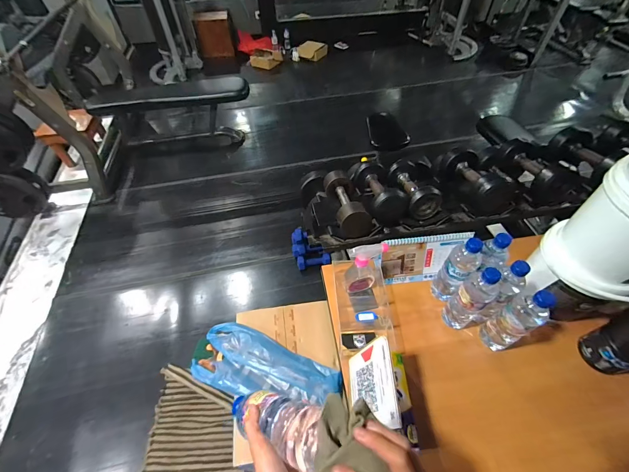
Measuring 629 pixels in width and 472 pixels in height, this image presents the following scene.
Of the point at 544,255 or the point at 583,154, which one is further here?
the point at 583,154

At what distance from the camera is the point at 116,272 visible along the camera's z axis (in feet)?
6.481

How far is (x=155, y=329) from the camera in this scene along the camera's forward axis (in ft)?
5.638

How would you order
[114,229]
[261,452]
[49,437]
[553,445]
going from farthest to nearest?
[114,229], [49,437], [553,445], [261,452]

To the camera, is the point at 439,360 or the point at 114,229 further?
the point at 114,229

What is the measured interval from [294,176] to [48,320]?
6.275 feet

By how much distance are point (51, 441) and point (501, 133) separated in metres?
3.261

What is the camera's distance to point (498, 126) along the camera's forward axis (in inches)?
89.59

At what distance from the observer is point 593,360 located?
2.254 ft

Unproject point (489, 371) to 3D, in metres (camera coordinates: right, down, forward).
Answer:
(0.409, 0.317, 0.692)

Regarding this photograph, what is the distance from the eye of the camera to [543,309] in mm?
577

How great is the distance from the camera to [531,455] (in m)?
0.598

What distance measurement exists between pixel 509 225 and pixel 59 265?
3.032 meters

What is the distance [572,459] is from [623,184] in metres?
0.550

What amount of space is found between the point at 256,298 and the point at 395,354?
1325 mm

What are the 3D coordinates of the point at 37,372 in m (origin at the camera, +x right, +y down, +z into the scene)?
(-1.451, 0.712, 1.547)

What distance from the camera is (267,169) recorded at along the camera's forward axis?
2.683m

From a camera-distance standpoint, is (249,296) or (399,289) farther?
(249,296)

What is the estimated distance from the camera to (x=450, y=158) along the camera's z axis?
106.1cm

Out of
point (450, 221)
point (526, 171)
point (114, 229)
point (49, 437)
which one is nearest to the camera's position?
point (450, 221)

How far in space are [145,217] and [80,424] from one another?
4.389ft

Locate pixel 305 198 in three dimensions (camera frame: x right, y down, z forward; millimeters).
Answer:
(-40, -169, 1338)

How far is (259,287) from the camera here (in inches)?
73.62
